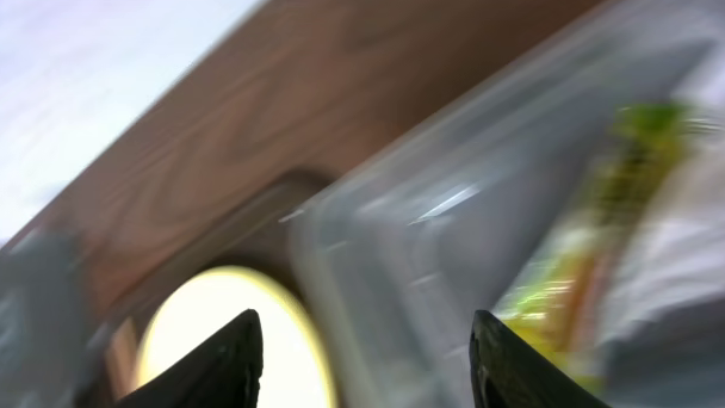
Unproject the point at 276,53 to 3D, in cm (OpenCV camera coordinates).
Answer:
(-7.2, -12.5, 31.8)

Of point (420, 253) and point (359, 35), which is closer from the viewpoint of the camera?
point (420, 253)

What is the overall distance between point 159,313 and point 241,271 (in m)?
0.086

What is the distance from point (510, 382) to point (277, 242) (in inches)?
9.55

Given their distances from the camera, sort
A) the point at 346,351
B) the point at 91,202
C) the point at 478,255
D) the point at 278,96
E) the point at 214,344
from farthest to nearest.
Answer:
the point at 91,202
the point at 278,96
the point at 346,351
the point at 478,255
the point at 214,344

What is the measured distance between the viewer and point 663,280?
171 millimetres

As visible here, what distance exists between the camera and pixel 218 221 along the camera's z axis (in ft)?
1.069

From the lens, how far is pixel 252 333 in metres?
0.087

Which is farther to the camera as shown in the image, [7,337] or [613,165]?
[7,337]

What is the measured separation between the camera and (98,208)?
40.9 cm

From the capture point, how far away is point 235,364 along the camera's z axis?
3.01 inches

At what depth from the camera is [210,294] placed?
0.300 m

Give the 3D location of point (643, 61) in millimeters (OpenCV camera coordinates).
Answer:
(145, -74, 198)

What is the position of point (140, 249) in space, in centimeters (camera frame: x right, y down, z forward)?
(-21.5, 4.4, 37.1)

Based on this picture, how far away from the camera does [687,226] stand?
0.540 feet

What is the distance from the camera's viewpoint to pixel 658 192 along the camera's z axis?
0.166 meters

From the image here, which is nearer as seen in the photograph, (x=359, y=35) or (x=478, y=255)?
(x=478, y=255)

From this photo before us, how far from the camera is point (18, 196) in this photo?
16.55 inches

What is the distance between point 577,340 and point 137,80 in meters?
0.392

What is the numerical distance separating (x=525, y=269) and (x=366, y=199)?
0.355 feet

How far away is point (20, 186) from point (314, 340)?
380 millimetres

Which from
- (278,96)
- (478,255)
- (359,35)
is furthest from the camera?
(278,96)

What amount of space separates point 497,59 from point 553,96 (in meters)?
0.042
